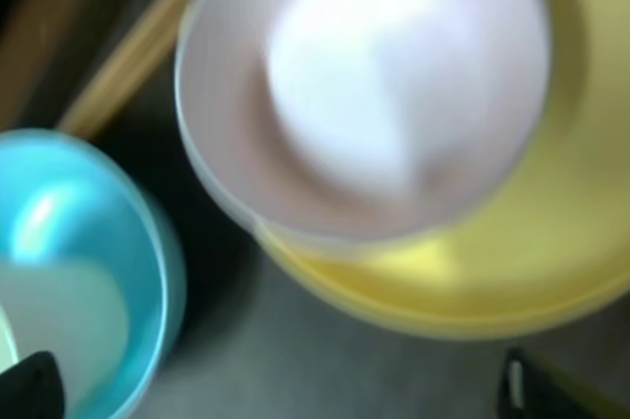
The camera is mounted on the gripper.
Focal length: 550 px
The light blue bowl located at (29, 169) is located 6.8 in from the end effector's fingertips.
